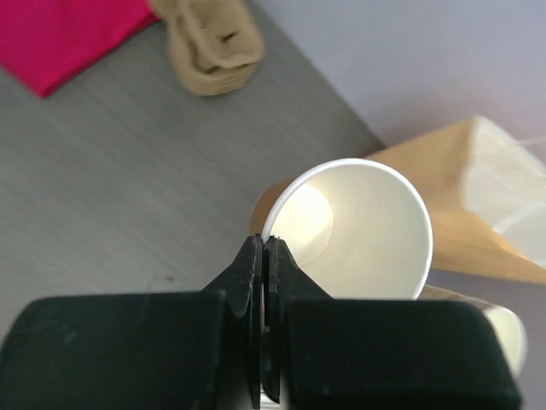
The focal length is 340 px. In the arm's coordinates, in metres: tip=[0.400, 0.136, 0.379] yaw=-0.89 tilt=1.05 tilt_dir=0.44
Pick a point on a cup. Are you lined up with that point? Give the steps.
Cup: pixel (351, 219)
Spot straight below the gripper: (172, 245)
Error right in the picture ~ 0.067 m
Error up in the picture ~ 0.016 m
Picture right, in the arm's axes = (cos(yaw), sin(yaw)) = (cos(-0.89), sin(-0.89)) = (0.629, -0.777)
Picture up, in the arm's axes = (-sin(yaw), cos(yaw)) = (0.777, 0.629)
Move = error right * picture right + error up * picture up = 0.067 * (0.629, -0.777) + 0.016 * (0.777, 0.629) = (0.055, -0.042) m
Target = tip + move = (0.400, 0.136) + (0.055, -0.042) = (0.455, 0.094) m
Distance to move = sqrt(0.055**2 + (-0.042)**2) = 0.069 m
Lined up (within 0.02 m)? 0.069 >= 0.02, so no
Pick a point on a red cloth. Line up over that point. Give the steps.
Red cloth: pixel (52, 38)
Spot straight below the gripper: (172, 245)
Error right in the picture ~ -0.164 m
Error up in the picture ~ 0.257 m
Picture right, in the arm's axes = (cos(yaw), sin(yaw)) = (cos(-0.89), sin(-0.89)) = (0.629, -0.777)
Picture up, in the arm's axes = (-sin(yaw), cos(yaw)) = (0.777, 0.629)
Move = error right * picture right + error up * picture up = -0.164 * (0.629, -0.777) + 0.257 * (0.777, 0.629) = (0.097, 0.289) m
Target = tip + move = (0.400, 0.136) + (0.097, 0.289) = (0.497, 0.425) m
Distance to move = sqrt(0.097**2 + 0.289**2) = 0.305 m
Lined up before the move (within 0.02 m)? 0.305 >= 0.02, so no
